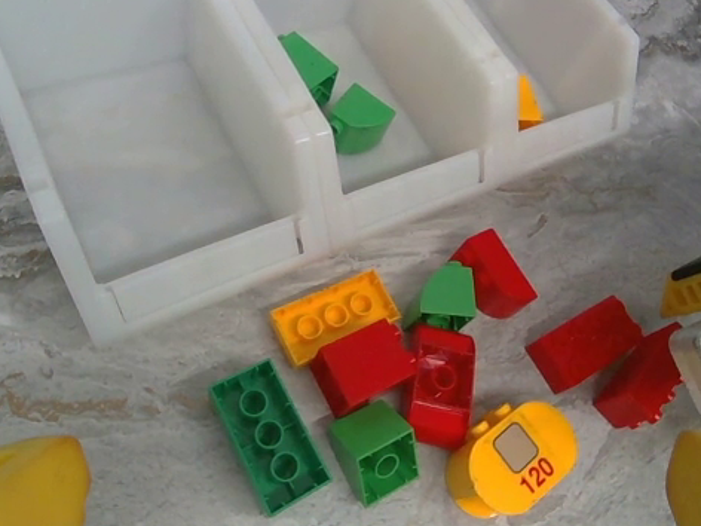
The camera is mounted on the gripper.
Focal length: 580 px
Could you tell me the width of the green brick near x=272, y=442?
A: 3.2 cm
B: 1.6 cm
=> A
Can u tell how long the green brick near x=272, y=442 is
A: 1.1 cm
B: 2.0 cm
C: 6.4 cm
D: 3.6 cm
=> C
